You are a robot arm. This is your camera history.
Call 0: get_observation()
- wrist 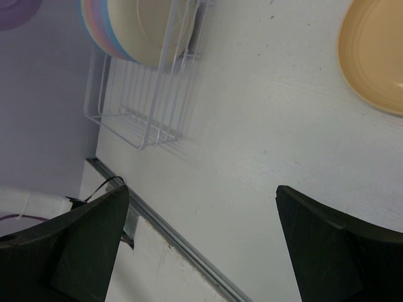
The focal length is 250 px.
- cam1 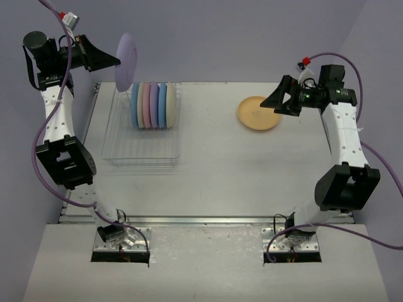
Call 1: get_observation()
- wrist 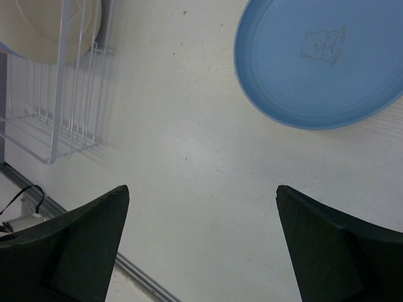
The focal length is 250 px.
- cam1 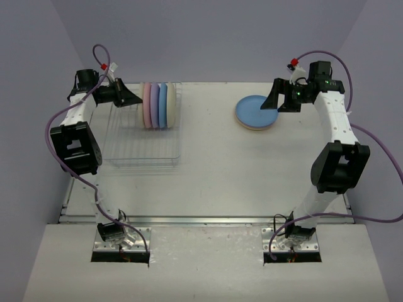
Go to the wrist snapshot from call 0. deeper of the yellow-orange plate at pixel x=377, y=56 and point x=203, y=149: point x=203, y=149
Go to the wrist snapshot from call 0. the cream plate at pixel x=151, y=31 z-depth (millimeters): 442
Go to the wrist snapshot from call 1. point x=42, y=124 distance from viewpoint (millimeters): 624
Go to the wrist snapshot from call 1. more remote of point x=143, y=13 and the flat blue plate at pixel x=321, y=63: point x=143, y=13
